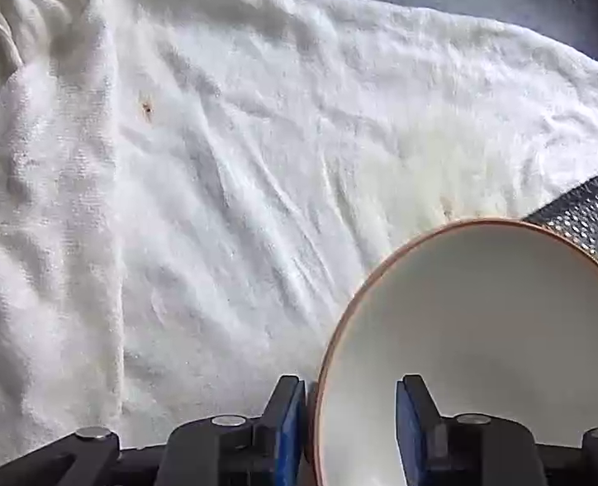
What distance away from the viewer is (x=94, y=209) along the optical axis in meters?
0.18

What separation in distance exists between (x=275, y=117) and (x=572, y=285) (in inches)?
4.78

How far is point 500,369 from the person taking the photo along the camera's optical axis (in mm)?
158

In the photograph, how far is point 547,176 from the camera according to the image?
0.834ft

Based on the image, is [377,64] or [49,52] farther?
[377,64]

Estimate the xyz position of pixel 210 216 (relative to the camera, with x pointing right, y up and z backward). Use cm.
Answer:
(-2.9, 0.9, -20.2)

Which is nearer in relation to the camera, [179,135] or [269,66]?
[179,135]

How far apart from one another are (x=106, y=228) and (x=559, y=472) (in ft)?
0.47

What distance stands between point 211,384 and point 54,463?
10.0cm

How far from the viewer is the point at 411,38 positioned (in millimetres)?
254

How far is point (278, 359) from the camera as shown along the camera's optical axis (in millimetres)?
194

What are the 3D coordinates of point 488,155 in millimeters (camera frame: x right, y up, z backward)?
(79, 37, -248)

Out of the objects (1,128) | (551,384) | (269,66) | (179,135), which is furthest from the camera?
(269,66)

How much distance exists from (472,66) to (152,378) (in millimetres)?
189

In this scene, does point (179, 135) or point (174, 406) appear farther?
point (179, 135)

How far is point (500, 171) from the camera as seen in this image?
0.812 feet

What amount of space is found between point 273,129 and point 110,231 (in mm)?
73

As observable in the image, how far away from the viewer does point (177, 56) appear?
8.58 inches

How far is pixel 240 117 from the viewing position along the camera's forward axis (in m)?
0.22

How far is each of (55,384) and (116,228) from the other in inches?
1.97

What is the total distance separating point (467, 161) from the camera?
0.24 metres

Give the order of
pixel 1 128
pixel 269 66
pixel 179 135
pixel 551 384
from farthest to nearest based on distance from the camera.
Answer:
pixel 269 66 > pixel 179 135 > pixel 1 128 > pixel 551 384

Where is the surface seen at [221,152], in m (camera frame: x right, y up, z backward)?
(-0.027, 0.031, -0.211)
